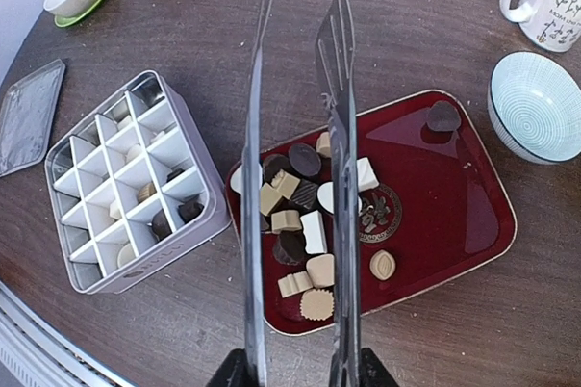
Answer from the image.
Work out how far left or right the red tray seen at (x=448, y=224) is from the claw.
A: 13.5 cm right B: 13.5 cm left
-> A
How far left/right must the TCP travel to sit in line with the chocolate seen at (x=305, y=161)?
-> 0.6 cm right
Along the approach direction, how far must the gripper still advance to reach the red tray seen at (x=448, y=224)?
A: 36.0 cm B: 8.4 cm C: 4.0 cm D: 17.4 cm
-> D
By how much should the gripper move forward to bring its tips level with the chocolate seen at (x=305, y=161)?
A: 10.1 cm B: 21.4 cm C: 45.3 cm D: 4.8 cm
-> B
